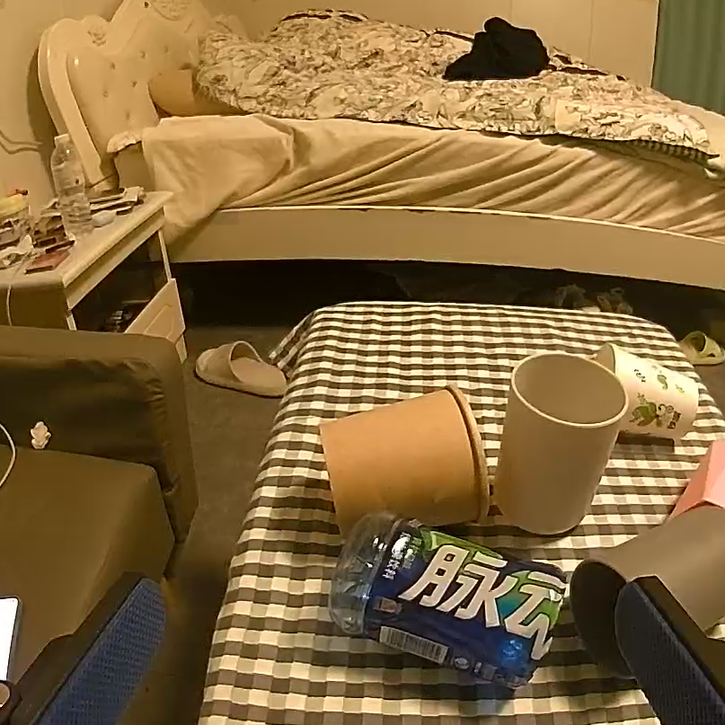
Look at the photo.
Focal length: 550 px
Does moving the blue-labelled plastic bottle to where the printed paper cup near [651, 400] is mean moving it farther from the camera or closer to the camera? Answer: Farther.
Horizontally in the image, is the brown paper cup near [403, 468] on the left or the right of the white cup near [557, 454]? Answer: Left.
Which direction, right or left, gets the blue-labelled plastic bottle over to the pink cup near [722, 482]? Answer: Right.
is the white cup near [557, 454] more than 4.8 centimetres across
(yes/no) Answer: Yes.
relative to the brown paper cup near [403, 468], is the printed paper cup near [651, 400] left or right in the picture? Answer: Right.
